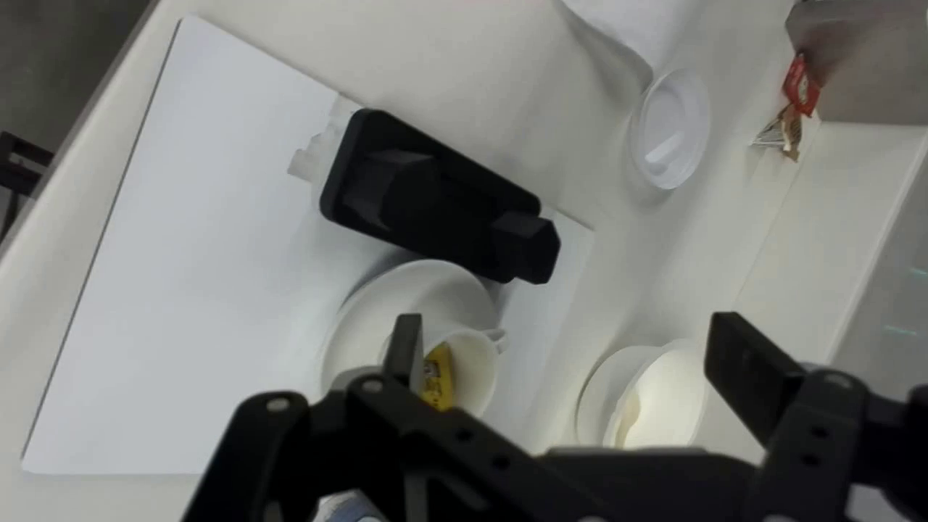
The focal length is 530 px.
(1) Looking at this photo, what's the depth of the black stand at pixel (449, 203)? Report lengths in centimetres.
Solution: Approx. 30.2 centimetres.
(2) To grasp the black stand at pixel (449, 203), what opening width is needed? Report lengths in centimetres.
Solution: Approx. 6.1 centimetres.
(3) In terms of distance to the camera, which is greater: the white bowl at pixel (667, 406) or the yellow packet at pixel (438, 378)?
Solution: The white bowl.
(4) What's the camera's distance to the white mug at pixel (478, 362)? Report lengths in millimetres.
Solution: Approx. 294 millimetres.
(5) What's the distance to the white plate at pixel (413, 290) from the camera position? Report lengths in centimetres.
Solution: Approx. 30.4 centimetres.
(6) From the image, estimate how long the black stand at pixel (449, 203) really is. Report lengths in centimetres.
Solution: Approx. 13.5 centimetres.
